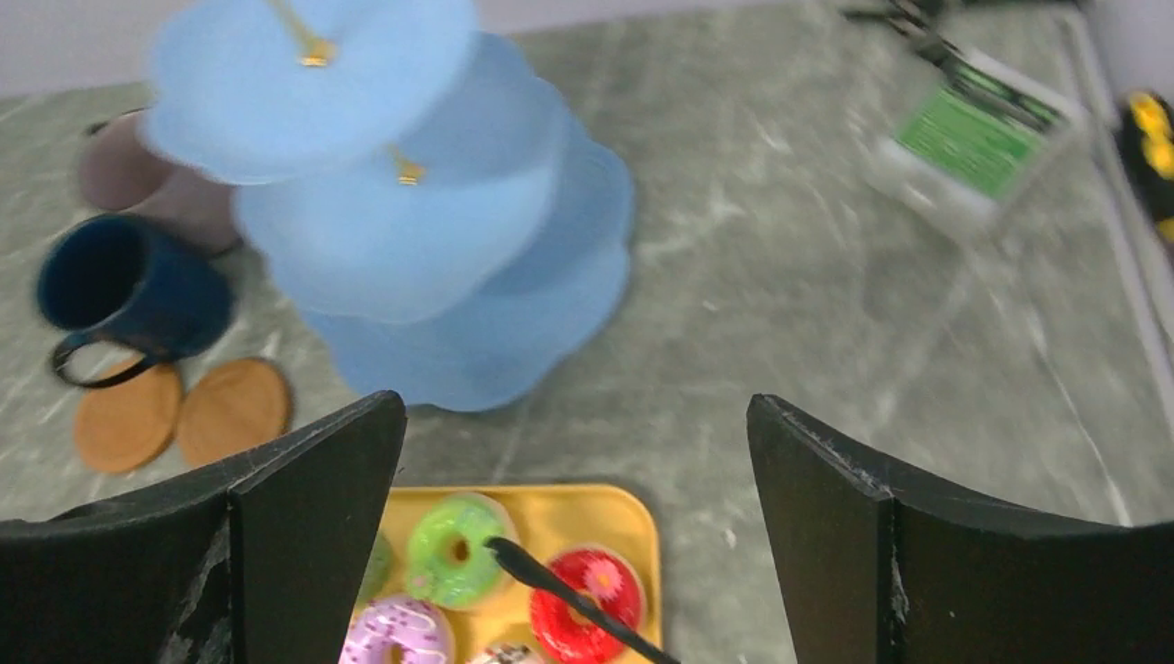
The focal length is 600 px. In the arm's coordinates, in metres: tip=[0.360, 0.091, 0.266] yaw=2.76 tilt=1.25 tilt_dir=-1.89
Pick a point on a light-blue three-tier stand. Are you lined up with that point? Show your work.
Light-blue three-tier stand: at (457, 235)
Spot straight below the gripper: (660, 502)
Offset right in the image ≈ -0.102 m
Offset up in the image ≈ 0.140 m
Image right, in the arm's axes = (cos(yaw), sin(yaw)) = (cos(2.76), sin(2.76)) = (-0.928, 0.372)
Image up, in the arm's axes = (-sin(yaw), cos(yaw)) = (-0.372, -0.928)
Move = offset right × image right + offset up × image up = -0.102 × (-0.928, 0.372) + 0.140 × (-0.372, -0.928) = (0.043, -0.168) m
Goal = tip + move = (0.360, 0.091) + (0.043, -0.168) = (0.403, -0.077) m
Distance to move = √(0.043² + (-0.168)²) = 0.173 m
Lined up (within 0.02 m)? 0.173 ≥ 0.02, so no
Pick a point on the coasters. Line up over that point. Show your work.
Coasters: at (233, 408)
Spot straight below the gripper: (660, 502)
Offset right in the image ≈ -0.313 m
Offset up in the image ≈ 0.069 m
Image right, in the arm's axes = (cos(yaw), sin(yaw)) = (cos(2.76), sin(2.76)) = (-0.928, 0.372)
Image up, in the arm's axes = (-sin(yaw), cos(yaw)) = (-0.372, -0.928)
Move = offset right × image right + offset up × image up = -0.313 × (-0.928, 0.372) + 0.069 × (-0.372, -0.928) = (0.265, -0.180) m
Goal = tip + move = (0.360, 0.091) + (0.265, -0.180) = (0.625, -0.089) m
Distance to move = √(0.265² + (-0.180)²) = 0.320 m
Lined up already (within 0.02 m)? 0.320 ≥ 0.02, so no
